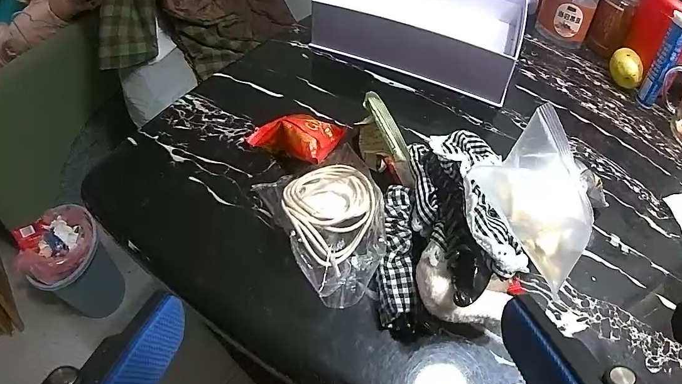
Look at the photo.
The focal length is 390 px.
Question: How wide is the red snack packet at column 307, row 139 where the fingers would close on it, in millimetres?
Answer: That'd be about 33 millimetres.

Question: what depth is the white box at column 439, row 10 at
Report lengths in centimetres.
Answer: I'd estimate 50.3 centimetres.

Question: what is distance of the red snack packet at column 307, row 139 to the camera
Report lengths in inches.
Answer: 11.1 inches from the camera.

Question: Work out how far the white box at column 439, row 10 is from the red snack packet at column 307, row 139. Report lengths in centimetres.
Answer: Close to 35.0 centimetres.

